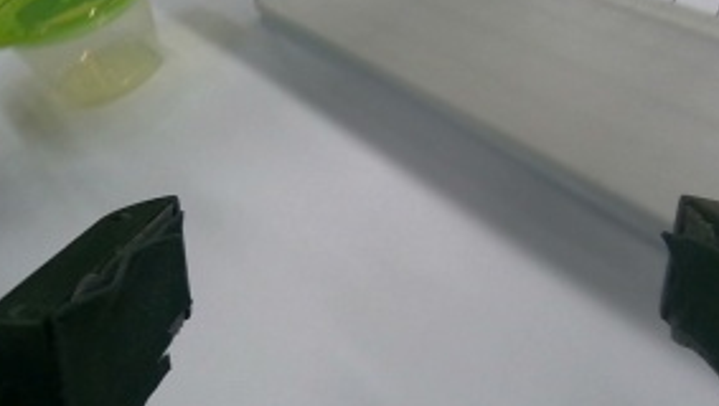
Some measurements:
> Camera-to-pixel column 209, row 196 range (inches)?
11.6 inches
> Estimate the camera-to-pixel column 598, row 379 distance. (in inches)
8.0 inches
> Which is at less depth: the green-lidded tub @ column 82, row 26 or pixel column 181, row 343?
pixel column 181, row 343
